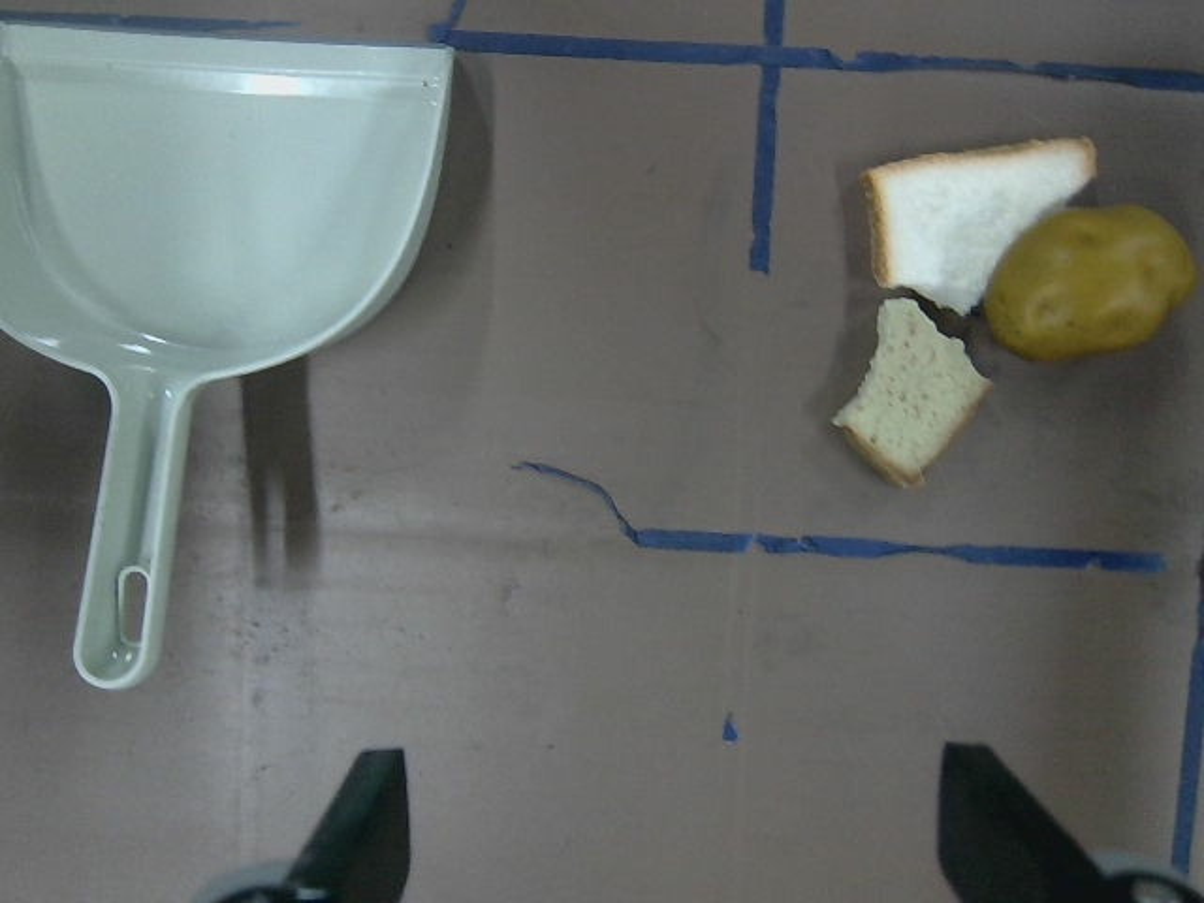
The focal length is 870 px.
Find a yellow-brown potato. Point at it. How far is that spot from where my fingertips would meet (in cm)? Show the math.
Where the fingertips would meet: at (670, 766), depth ≈ 16.0 cm
Yellow-brown potato: at (1088, 283), depth ≈ 38.1 cm
Forward = object depth - fingertip depth = 38.1 - 16.0 = 22.1 cm
Right of the fingertips ≈ 19.9 cm
Down from the fingertips ≈ -13.1 cm
Total distance = sqrt(forward^2 + right^2 + down^2) = sqrt(22.1^2 + 19.9^2 + (-13.1)^2) = 32.5 cm
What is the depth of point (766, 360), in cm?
43.4
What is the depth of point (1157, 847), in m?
0.450
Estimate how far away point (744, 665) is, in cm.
44.4
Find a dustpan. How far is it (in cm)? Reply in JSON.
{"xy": [215, 198], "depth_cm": 42.8}
